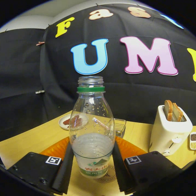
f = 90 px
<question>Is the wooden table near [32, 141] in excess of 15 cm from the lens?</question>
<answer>Yep.</answer>
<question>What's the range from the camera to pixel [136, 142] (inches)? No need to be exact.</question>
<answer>13</answer>
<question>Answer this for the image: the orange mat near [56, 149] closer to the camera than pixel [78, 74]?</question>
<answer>Yep.</answer>
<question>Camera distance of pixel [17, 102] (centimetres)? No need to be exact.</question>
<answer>67</answer>
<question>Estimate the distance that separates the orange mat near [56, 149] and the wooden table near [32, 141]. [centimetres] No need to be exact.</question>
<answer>46</answer>
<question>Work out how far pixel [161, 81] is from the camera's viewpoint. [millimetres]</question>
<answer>417</answer>
